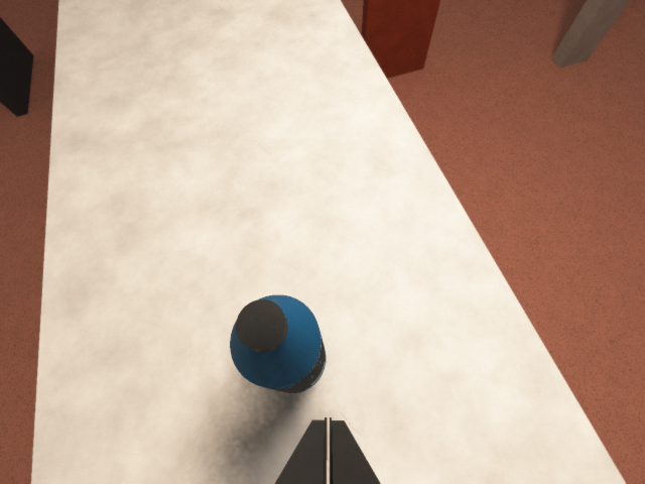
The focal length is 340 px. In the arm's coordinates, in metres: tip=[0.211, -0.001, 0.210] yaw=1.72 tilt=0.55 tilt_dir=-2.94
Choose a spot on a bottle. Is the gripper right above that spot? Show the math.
Bottle: at (268, 334)
Going straight down, the gripper lands at: (335, 414)
Error right in the image ≈ -0.038 m
Error up in the image ≈ 0.045 m
Image right, in the arm's axes = (cos(yaw), sin(yaw)) = (cos(1.72), sin(1.72)) = (-0.149, 0.989)
Image up, in the arm's axes = (-sin(yaw), cos(yaw)) = (-0.989, -0.149)
Move = error right × image right + error up × image up = -0.038 × (-0.149, 0.989) + 0.045 × (-0.989, -0.149) = (-0.039, -0.044) m
Target = tip + move = (0.211, -0.001) + (-0.039, -0.044) = (0.172, -0.045) m
Length of the move = √((-0.039)² + (-0.044)²) = 0.059 m
Lined up (within 0.02 m)? 0.059 ≥ 0.02, so no
